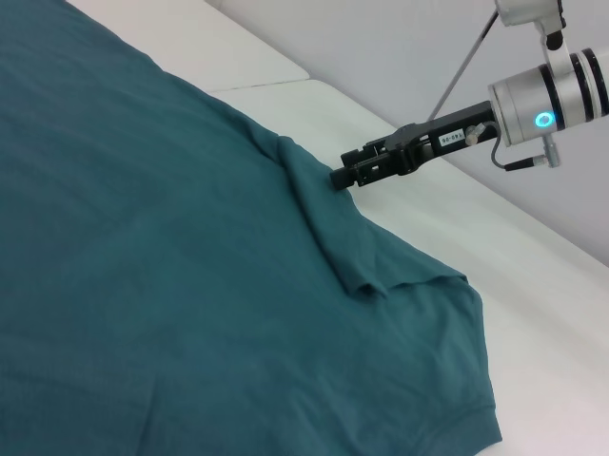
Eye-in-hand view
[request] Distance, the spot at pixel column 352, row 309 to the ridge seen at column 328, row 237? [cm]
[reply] 8.0cm.
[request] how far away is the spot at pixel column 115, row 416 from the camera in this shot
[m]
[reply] 0.266m.
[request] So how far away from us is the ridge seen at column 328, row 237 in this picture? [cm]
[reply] 47.7cm.
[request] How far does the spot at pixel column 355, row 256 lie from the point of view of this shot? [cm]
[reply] 46.9cm.
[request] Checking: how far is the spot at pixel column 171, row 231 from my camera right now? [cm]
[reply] 39.5cm.
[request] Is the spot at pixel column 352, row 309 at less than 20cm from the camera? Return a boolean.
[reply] False
